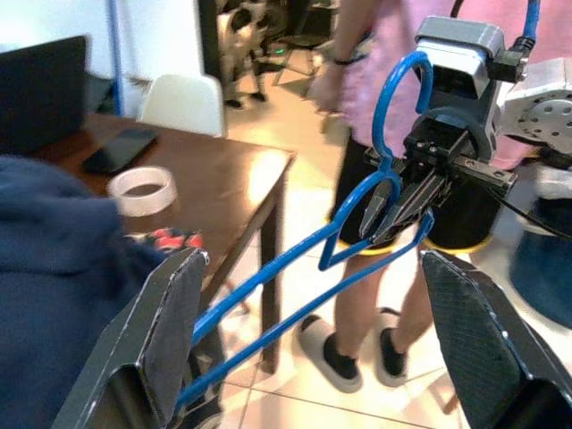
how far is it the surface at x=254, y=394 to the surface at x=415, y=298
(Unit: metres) approximately 0.507 metres
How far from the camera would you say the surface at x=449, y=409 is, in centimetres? approximately 98.7 centimetres
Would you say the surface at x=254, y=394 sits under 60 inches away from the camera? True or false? true
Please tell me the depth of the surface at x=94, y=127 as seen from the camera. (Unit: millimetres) approximately 803 millimetres
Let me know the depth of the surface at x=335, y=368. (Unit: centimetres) approximately 103.2 centimetres
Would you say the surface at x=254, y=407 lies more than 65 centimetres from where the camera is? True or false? true
